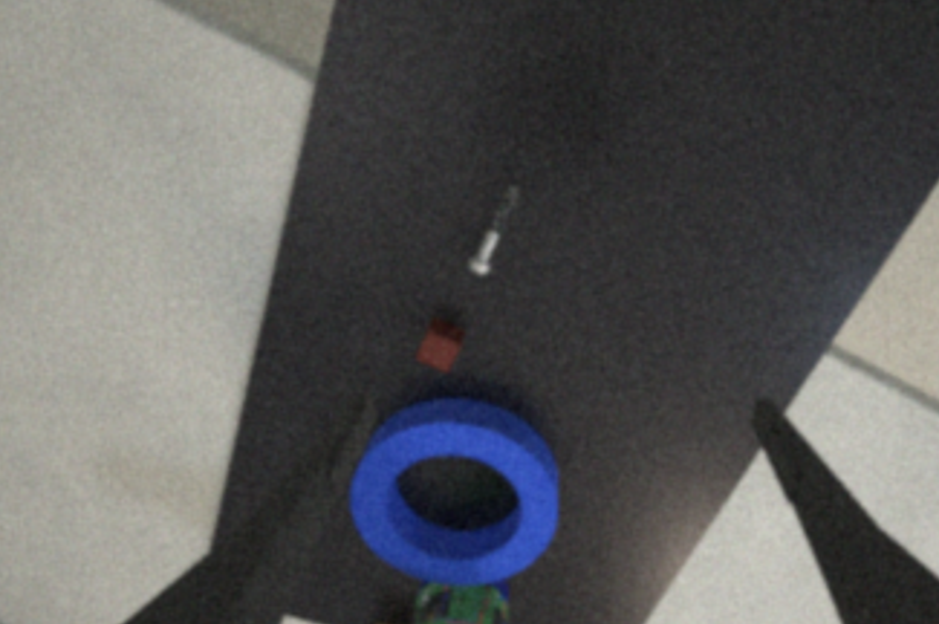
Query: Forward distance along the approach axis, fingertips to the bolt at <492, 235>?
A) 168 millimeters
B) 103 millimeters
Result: A)
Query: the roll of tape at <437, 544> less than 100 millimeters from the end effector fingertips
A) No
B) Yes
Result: A)
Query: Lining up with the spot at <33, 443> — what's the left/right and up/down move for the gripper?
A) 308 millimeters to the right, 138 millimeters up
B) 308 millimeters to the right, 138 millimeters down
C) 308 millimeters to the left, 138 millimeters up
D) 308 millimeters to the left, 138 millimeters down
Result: D)
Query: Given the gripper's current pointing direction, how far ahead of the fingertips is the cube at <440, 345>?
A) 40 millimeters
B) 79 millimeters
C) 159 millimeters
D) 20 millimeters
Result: C)
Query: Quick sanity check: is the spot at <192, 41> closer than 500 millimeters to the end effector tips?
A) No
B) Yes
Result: B)
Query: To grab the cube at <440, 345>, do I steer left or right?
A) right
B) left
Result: B)
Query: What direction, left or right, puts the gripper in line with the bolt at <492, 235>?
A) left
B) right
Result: A)
